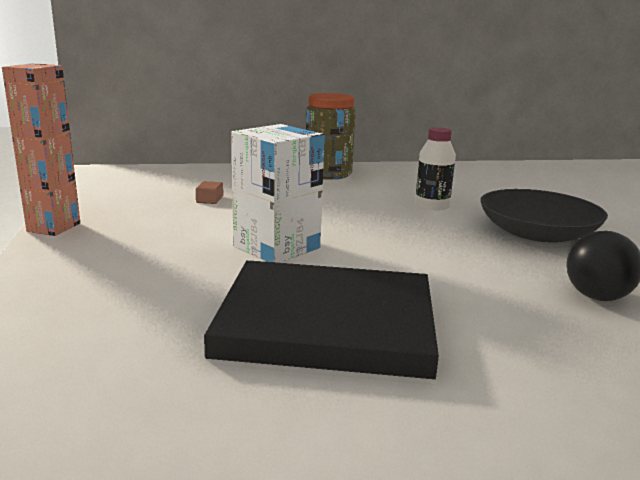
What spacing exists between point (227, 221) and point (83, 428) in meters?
0.40

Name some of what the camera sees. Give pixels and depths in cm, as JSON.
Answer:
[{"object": "bowl", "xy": [542, 213], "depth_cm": 79.7}, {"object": "block", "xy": [209, 192], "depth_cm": 81.0}]

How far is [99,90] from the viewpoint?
3.256 ft

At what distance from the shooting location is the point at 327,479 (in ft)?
1.16

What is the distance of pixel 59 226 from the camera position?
2.275ft

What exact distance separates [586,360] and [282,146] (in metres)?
0.33

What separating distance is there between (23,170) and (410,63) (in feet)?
2.19

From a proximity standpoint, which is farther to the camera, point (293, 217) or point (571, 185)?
point (571, 185)

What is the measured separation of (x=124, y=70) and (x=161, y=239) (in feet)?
1.40

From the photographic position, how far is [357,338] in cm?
46.0

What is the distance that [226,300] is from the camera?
51.1 centimetres

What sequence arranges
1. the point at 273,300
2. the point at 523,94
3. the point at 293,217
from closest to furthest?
the point at 273,300 < the point at 293,217 < the point at 523,94

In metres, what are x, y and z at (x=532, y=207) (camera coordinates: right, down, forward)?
(0.280, -0.043, 0.804)

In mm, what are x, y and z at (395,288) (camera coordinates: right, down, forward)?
(67, 43, 544)

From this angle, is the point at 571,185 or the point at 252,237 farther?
the point at 571,185

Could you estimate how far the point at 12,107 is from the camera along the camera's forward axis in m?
0.65

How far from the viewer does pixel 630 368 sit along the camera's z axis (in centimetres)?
47.5

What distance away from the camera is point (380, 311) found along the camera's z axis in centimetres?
50.2
